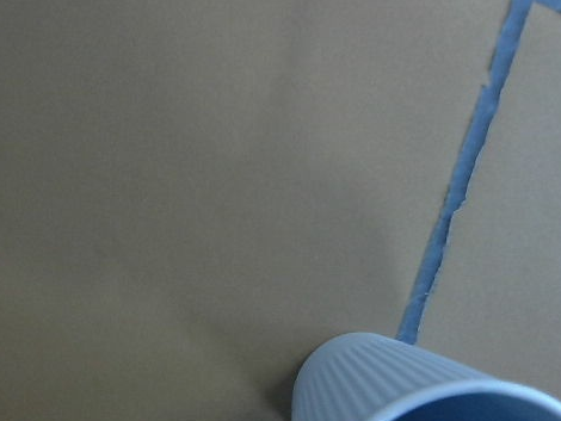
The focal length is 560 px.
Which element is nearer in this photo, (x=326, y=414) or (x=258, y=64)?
(x=326, y=414)

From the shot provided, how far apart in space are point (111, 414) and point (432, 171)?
0.539ft

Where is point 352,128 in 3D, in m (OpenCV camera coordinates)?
(0.030, -0.034, 0.230)

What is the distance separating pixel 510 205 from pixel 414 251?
0.05 metres

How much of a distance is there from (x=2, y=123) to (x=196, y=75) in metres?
0.08

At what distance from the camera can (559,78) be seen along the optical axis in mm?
239

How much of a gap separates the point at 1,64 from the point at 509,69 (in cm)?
20.6

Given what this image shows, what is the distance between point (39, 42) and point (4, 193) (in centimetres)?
6.0

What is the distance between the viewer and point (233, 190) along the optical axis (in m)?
0.23

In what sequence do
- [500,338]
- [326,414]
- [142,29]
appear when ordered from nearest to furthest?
[326,414] → [142,29] → [500,338]

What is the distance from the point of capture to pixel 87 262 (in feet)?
0.72

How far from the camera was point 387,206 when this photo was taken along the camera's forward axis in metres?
0.23

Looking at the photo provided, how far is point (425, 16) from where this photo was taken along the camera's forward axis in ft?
0.76

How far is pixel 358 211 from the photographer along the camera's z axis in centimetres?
23.1

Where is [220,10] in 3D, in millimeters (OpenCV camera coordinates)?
(-24, -80, 222)

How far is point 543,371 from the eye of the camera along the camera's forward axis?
0.795 ft

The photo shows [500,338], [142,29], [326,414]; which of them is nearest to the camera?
[326,414]

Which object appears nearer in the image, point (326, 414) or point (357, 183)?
point (326, 414)

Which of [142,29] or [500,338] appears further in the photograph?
[500,338]

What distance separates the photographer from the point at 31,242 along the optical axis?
0.22m

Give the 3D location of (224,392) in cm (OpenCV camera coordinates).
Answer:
(-2.3, 7.4, 22.6)

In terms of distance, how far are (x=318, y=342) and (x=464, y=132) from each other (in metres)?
0.11

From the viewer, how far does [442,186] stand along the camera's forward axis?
23.5 cm
